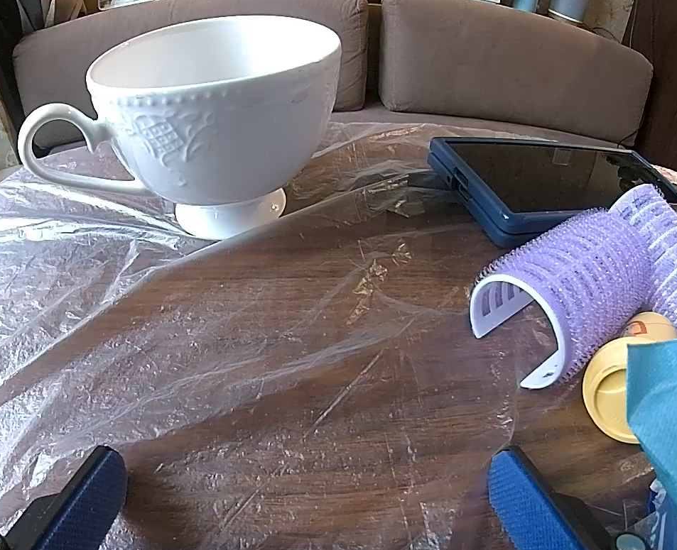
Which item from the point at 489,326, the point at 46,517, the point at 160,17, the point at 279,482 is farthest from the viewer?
the point at 160,17

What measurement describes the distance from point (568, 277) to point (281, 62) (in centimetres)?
12.6

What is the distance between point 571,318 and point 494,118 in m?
1.233

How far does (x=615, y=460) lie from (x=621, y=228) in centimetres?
7.8

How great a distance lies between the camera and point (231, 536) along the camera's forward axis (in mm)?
89

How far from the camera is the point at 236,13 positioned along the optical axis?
0.914m

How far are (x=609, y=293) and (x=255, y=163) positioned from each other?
0.370 feet

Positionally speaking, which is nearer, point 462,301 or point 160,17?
point 462,301

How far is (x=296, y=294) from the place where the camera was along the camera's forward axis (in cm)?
14.2

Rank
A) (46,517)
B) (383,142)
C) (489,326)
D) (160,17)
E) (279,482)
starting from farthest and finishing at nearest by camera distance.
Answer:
(160,17) > (383,142) > (489,326) > (279,482) > (46,517)

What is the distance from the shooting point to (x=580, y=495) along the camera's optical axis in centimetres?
9.9

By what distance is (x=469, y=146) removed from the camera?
0.193 metres

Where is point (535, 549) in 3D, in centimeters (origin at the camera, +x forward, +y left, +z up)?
(7.4, -4.5, -5.7)

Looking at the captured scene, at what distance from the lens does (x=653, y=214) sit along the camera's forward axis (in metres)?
0.135

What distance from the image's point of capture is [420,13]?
97.2 centimetres

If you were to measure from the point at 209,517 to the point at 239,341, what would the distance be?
53 mm

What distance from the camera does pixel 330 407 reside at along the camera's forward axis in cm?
11.5

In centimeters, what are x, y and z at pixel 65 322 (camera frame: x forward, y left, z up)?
(12.8, 9.3, -1.4)

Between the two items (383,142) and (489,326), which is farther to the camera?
(383,142)

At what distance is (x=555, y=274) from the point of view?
4.39 inches

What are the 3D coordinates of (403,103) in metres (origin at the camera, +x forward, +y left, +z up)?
(1.136, -0.183, 0.474)

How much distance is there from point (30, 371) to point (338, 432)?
0.330ft
